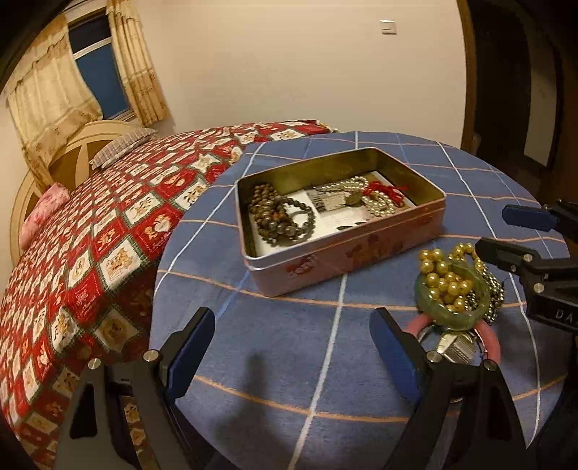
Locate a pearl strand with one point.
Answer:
(379, 206)

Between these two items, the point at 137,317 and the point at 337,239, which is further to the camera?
the point at 137,317

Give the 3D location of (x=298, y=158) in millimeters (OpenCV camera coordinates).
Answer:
(13, -163, 376)

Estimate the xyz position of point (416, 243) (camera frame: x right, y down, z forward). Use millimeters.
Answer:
(124, -5, 196)

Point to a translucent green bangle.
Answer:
[451, 307]

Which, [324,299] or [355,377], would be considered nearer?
[355,377]

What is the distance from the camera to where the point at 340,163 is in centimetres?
28.7

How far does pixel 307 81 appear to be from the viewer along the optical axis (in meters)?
1.230

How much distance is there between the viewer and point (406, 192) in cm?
24.6

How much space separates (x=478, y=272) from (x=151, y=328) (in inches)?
11.34

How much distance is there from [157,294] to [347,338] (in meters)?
0.187

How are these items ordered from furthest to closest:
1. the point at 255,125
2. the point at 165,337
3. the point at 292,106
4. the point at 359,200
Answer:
the point at 292,106 > the point at 255,125 > the point at 359,200 > the point at 165,337

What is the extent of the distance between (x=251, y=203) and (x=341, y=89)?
1370 mm

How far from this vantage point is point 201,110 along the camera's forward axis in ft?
6.566

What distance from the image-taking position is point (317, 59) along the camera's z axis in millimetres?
1063

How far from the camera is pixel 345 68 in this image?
3.369 ft

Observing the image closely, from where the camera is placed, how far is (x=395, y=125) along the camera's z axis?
1.138 metres

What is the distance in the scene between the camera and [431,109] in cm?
90.7

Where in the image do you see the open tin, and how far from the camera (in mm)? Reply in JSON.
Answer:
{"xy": [346, 253], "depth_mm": 178}

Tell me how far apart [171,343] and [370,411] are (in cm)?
11.8

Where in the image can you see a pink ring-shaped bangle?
[489, 343]
